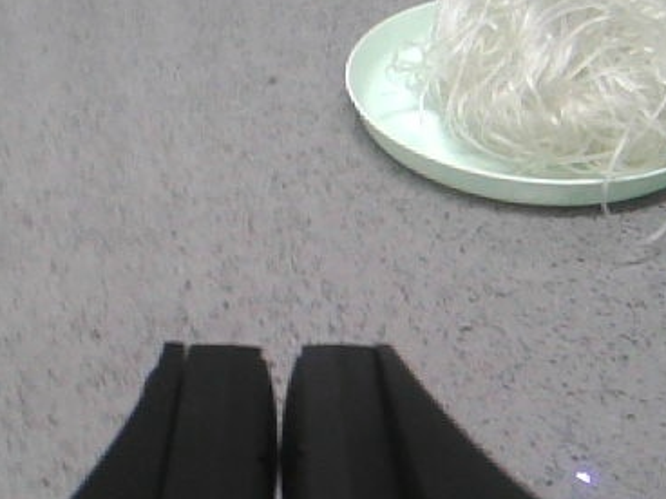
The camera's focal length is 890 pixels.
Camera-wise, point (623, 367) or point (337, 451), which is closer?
point (337, 451)

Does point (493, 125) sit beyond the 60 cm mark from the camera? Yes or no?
no

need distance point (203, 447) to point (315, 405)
approx. 1.5 cm

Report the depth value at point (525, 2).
approx. 39.7 cm

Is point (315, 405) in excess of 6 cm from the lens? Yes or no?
yes

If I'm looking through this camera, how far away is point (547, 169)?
approx. 38.3 cm

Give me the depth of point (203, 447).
approx. 9.2 cm

